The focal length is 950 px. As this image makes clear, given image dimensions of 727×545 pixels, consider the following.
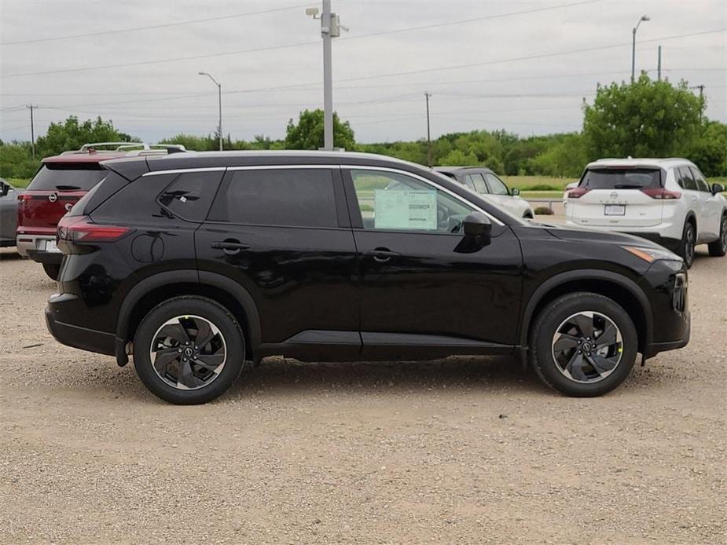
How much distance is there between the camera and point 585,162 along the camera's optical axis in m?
60.5

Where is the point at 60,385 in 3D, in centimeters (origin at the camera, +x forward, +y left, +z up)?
(729, 231, -86)

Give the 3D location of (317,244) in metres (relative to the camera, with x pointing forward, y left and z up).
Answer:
(6.58, 0.32, 0.19)

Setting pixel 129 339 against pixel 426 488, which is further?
pixel 129 339

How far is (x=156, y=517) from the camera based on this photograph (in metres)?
4.51

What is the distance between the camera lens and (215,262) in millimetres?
6512

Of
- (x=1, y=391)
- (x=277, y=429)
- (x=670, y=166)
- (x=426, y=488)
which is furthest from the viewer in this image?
(x=670, y=166)

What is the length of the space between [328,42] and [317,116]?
3948 centimetres

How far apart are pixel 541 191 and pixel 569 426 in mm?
50455

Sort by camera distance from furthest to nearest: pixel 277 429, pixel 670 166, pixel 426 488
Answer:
pixel 670 166, pixel 277 429, pixel 426 488

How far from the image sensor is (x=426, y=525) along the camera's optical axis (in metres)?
4.40

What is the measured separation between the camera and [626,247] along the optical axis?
680 cm

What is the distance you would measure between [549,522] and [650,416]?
6.94 ft

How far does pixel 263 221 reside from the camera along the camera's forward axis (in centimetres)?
667

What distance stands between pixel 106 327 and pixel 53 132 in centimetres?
6031

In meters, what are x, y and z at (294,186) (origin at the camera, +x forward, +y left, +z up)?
(6.75, 0.49, 0.61)

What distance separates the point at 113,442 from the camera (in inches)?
227

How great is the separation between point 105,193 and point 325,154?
1580 millimetres

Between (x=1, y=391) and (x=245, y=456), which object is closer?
(x=245, y=456)

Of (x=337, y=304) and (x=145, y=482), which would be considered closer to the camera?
(x=145, y=482)

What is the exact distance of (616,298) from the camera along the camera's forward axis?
691 centimetres

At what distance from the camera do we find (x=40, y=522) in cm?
446

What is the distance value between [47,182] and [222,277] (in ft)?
22.7
